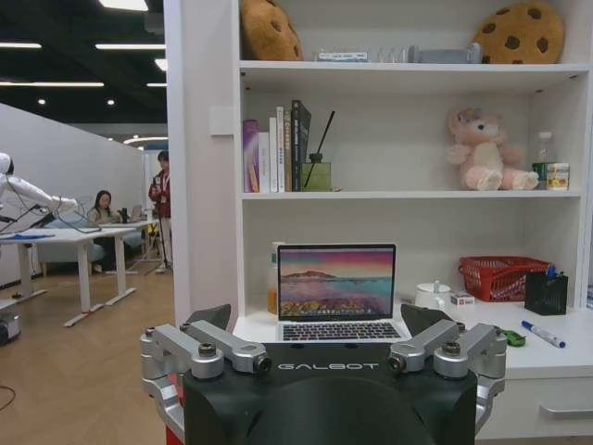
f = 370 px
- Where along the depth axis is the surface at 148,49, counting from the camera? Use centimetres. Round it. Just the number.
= 572
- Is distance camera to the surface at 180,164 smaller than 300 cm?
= yes
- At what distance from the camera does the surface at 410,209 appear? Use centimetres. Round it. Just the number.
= 125
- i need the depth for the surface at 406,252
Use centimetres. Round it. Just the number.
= 127
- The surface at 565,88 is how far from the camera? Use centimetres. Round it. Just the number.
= 108
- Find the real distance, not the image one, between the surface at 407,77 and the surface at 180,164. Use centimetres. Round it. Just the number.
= 75
